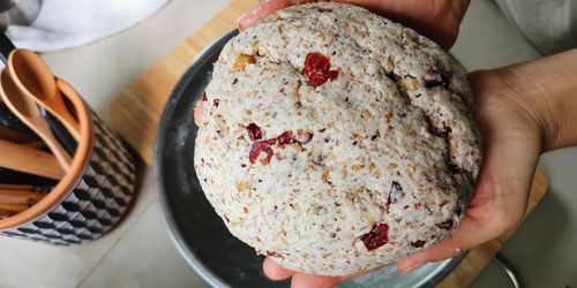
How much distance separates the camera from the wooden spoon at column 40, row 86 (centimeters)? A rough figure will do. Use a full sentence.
The distance from the camera to the wooden spoon at column 40, row 86 is 81 centimeters.
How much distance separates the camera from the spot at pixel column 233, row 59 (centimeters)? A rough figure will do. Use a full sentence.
The distance from the camera to the spot at pixel column 233, row 59 is 70 centimeters.
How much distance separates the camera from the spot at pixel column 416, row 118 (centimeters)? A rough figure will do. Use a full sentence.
The distance from the camera to the spot at pixel column 416, row 118 is 67 centimeters.
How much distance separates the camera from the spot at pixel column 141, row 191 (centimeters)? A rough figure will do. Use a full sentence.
The distance from the camera to the spot at pixel column 141, row 191 is 98 centimeters.
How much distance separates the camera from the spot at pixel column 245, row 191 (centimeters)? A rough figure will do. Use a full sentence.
The distance from the camera to the spot at pixel column 245, row 191 is 67 centimeters.
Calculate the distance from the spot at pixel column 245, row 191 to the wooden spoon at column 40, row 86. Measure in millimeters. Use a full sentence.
The segment joining the spot at pixel column 245, row 191 and the wooden spoon at column 40, row 86 has a length of 272 millimeters.
